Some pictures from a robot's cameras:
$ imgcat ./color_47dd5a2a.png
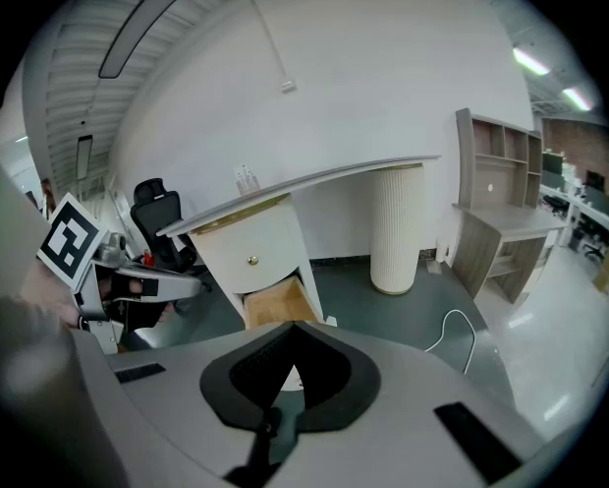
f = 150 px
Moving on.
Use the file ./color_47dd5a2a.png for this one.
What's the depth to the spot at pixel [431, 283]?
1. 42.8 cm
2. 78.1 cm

2

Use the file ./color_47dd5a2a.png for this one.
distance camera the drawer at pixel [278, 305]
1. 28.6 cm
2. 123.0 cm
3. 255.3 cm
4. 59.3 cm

4

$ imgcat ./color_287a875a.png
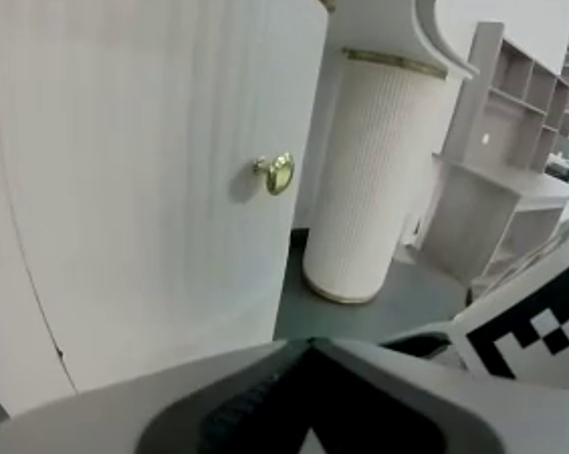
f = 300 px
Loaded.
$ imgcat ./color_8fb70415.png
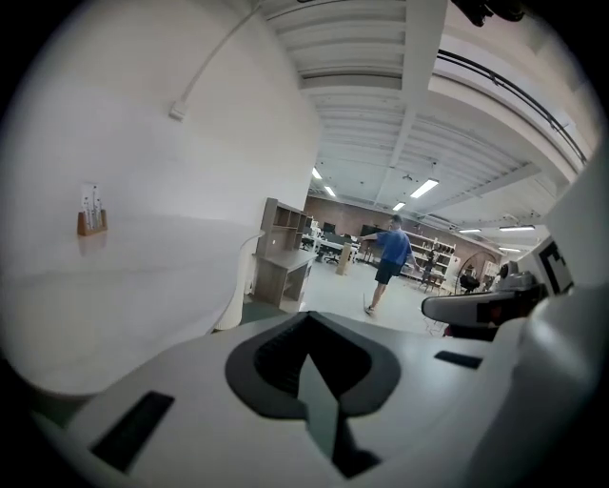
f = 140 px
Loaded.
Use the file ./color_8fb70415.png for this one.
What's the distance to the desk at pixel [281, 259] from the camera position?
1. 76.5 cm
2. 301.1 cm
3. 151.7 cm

3

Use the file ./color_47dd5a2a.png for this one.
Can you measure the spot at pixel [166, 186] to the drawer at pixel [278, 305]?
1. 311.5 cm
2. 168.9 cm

2

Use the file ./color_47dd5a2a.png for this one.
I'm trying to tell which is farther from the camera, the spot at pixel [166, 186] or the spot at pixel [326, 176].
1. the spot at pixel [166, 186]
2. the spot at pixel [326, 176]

1

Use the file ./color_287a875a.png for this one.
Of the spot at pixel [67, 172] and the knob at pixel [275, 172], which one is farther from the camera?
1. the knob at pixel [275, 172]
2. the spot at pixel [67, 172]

1

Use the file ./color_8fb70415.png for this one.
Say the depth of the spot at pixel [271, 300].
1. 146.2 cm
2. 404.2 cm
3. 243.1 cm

1

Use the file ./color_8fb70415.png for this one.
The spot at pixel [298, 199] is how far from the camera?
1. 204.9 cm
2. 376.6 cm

1

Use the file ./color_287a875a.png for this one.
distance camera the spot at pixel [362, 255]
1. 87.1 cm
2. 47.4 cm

1

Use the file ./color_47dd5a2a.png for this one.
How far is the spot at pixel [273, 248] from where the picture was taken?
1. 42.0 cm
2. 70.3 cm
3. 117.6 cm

1

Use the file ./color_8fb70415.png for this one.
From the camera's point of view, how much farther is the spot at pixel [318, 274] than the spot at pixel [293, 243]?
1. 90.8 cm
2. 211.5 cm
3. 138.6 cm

3

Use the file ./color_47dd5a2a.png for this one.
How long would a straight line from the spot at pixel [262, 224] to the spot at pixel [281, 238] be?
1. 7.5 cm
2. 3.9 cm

1

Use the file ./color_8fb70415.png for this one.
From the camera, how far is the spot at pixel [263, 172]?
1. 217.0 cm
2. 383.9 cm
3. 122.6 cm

3

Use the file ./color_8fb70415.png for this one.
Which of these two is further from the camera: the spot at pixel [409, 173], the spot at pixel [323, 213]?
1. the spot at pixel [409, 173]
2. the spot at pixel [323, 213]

2

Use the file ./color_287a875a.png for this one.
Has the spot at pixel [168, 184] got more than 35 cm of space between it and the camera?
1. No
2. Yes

1

